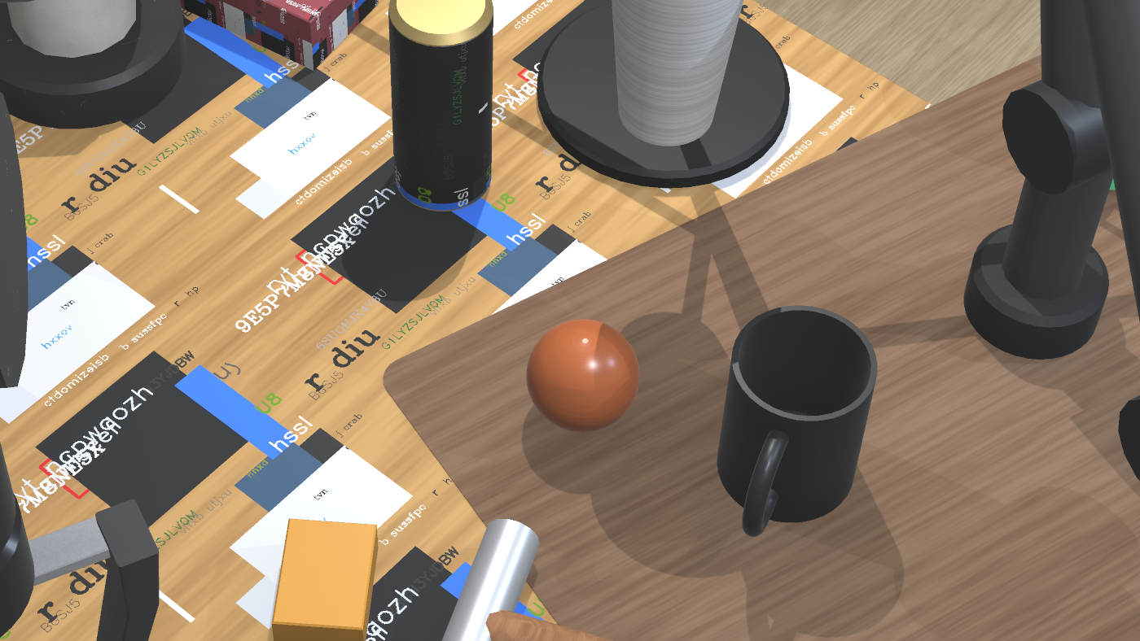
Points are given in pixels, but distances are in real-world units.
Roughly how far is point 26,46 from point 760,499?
19.57 inches

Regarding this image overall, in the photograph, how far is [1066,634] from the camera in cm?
113.4

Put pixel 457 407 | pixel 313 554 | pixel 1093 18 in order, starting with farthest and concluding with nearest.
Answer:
pixel 457 407
pixel 313 554
pixel 1093 18

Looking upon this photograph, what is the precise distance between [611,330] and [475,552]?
0.129 meters

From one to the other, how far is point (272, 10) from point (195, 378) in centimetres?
23.7

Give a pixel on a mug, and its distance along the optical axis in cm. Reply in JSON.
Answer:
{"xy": [787, 446], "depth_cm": 112.0}

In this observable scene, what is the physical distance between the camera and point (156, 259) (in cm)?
126.1

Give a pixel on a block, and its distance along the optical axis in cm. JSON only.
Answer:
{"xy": [325, 582], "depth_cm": 111.3}

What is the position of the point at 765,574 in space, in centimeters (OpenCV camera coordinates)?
(9.4, 12.3, 115.0)

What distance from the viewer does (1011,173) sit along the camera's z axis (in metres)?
1.319

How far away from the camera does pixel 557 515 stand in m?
1.167

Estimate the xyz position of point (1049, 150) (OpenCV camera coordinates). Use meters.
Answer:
(0.228, -0.081, 1.127)

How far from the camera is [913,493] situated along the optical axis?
1.182 metres

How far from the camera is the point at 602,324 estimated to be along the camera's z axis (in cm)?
117.8

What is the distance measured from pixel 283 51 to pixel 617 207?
21.8 cm

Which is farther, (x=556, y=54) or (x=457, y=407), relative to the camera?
(x=556, y=54)

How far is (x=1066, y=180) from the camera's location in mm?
1124

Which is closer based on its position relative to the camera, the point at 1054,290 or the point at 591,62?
the point at 1054,290

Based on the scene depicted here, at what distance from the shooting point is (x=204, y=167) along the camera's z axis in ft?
4.272
